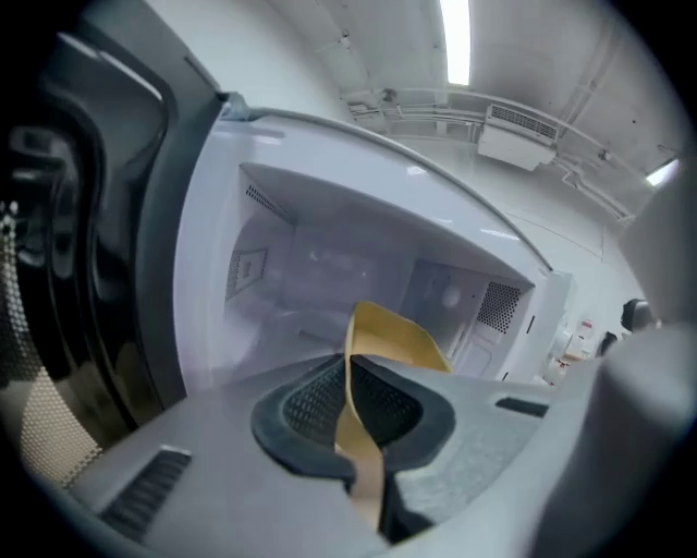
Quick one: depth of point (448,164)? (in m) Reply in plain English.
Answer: Judging by eye, point (448,164) is 1.98 m from the camera.
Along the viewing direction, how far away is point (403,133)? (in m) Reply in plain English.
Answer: The distance between the lens and point (403,133) is 2.12 m.
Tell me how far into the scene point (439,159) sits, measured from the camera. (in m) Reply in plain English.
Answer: Point (439,159) lies at roughly 2.03 m from the camera.
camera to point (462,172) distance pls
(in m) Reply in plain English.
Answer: The scene depth at point (462,172) is 1.91 m.
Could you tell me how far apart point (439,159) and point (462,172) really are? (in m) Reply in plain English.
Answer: A straight line from point (439,159) to point (462,172) would be 0.41 m long.
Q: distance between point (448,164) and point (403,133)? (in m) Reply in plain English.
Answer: The distance of point (448,164) from point (403,133) is about 0.89 m.
